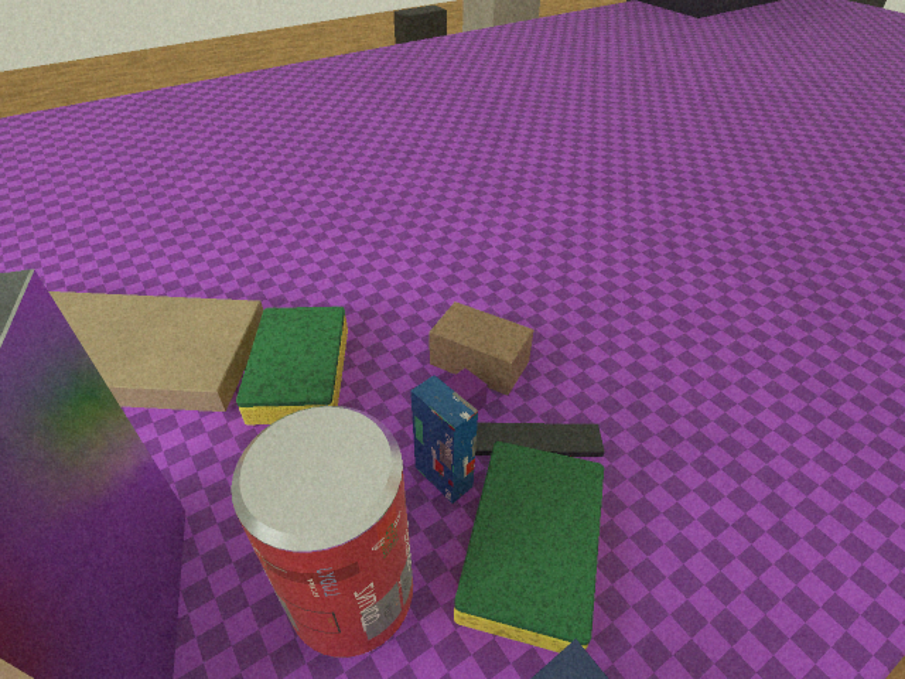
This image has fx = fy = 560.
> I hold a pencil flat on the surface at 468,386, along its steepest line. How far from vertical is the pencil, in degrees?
About 89°
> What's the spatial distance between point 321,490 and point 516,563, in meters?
About 0.13 m
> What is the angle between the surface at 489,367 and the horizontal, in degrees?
About 90°
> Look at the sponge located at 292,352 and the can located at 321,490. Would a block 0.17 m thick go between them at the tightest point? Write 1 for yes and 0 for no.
0
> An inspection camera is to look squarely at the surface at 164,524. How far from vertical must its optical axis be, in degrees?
About 90°
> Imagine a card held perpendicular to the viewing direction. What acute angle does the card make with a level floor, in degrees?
About 46°
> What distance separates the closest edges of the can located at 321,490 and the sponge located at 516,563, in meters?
About 0.02 m
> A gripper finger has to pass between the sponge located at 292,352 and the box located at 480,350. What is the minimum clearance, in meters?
About 0.07 m
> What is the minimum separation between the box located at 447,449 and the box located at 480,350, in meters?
About 0.07 m
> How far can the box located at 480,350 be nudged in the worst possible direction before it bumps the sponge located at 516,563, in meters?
About 0.06 m
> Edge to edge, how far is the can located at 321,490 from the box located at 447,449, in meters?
About 0.04 m
